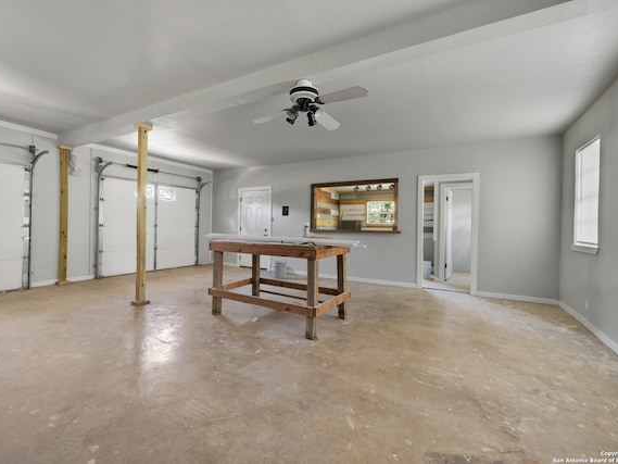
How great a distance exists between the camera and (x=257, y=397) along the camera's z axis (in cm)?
194

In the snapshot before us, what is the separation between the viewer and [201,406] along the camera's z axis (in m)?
1.81

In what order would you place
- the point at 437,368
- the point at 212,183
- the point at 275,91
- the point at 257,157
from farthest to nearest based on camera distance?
1. the point at 212,183
2. the point at 257,157
3. the point at 275,91
4. the point at 437,368

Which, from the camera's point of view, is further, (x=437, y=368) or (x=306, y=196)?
(x=306, y=196)

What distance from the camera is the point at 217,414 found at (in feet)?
5.73

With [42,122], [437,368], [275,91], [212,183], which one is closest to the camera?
[437,368]

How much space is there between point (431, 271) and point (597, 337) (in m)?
4.41

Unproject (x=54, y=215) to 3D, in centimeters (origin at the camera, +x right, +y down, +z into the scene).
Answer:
(-454, -29, 516)

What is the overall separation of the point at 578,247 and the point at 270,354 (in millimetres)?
3982

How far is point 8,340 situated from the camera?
270cm

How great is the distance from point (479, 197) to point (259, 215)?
15.6 ft

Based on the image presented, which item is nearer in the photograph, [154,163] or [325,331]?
[325,331]

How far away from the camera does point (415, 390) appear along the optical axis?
2.09 metres

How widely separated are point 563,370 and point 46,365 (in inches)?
161

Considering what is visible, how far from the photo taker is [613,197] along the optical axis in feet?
9.81

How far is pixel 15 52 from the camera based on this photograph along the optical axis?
2.63m

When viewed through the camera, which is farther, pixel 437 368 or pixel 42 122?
pixel 42 122

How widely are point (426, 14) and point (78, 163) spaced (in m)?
6.16

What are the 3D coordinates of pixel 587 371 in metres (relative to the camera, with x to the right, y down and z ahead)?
(2.22, 1.11, 2.47)

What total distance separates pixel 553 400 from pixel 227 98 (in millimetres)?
3687

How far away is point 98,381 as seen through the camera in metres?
2.05

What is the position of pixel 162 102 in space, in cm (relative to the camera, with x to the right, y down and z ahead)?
(-184, -162, 366)

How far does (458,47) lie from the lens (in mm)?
2210
